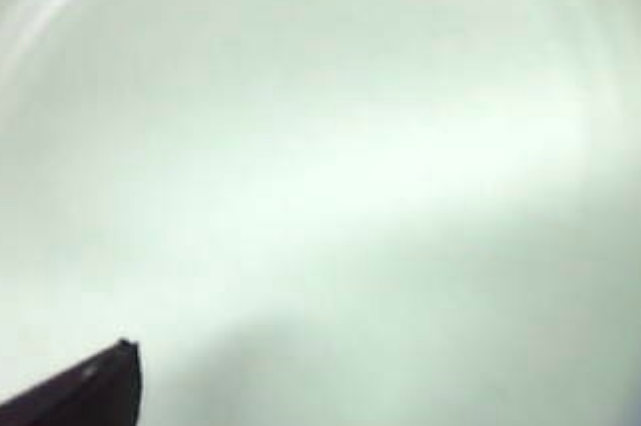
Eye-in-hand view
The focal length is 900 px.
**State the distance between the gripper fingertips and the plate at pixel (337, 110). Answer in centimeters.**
about 6.8 cm

